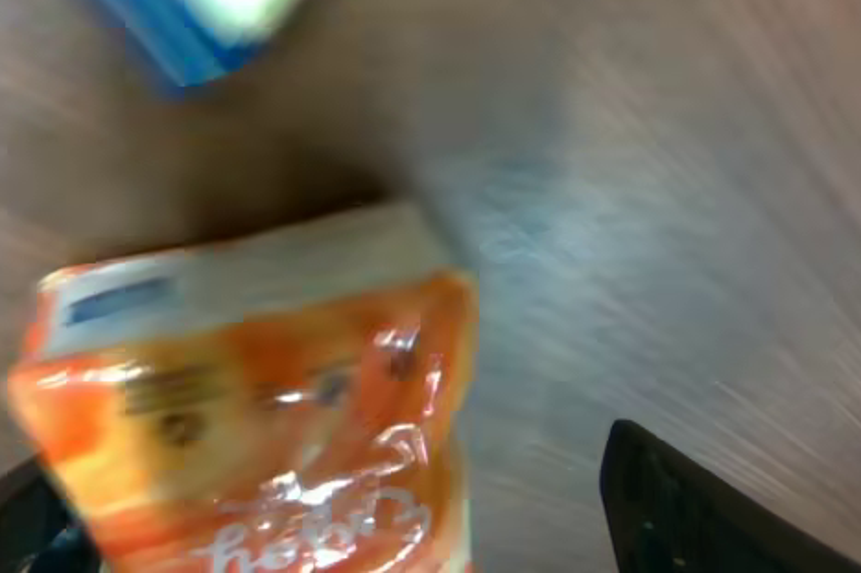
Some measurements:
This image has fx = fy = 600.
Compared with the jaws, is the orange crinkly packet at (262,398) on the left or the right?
Left
